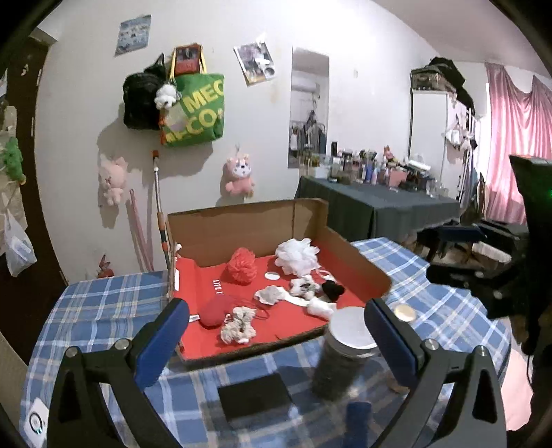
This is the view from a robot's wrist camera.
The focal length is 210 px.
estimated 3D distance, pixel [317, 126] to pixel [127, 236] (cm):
144
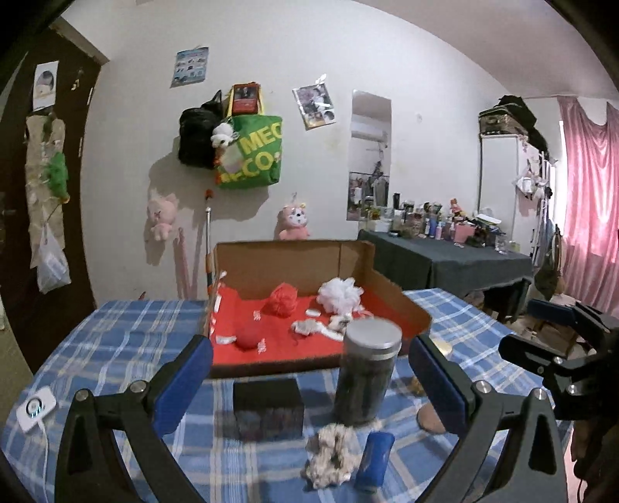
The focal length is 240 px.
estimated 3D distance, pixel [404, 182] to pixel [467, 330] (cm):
131
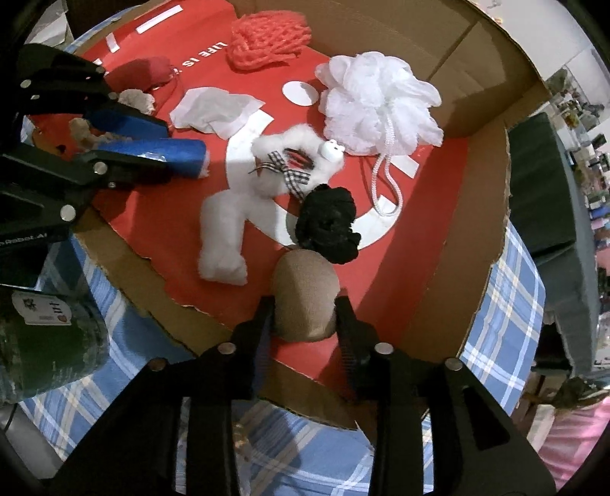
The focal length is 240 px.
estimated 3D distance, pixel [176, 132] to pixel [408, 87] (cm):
17
